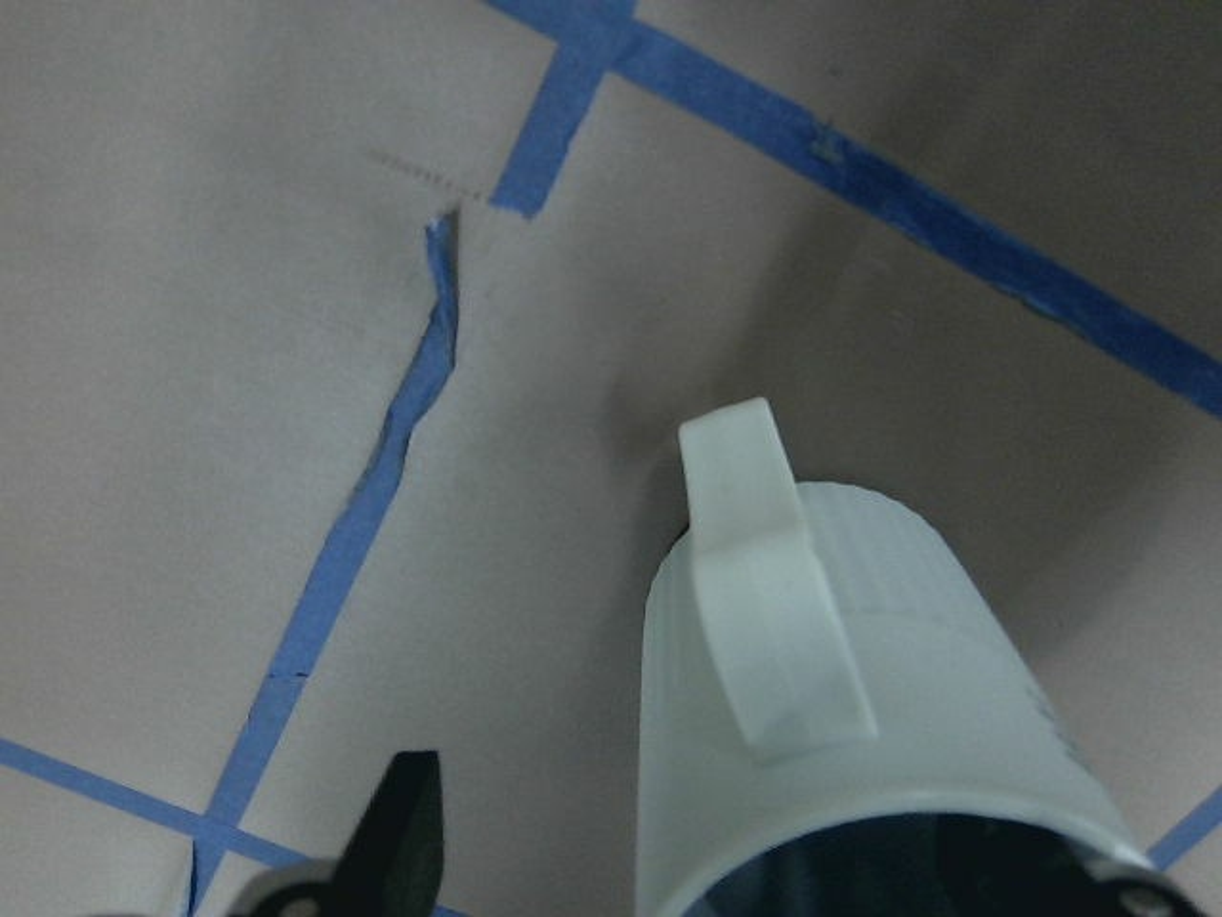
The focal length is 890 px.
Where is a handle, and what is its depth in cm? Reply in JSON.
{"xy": [770, 619], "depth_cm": 12.3}
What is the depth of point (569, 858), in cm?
25.6
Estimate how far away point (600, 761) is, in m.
0.240
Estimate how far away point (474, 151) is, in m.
0.172
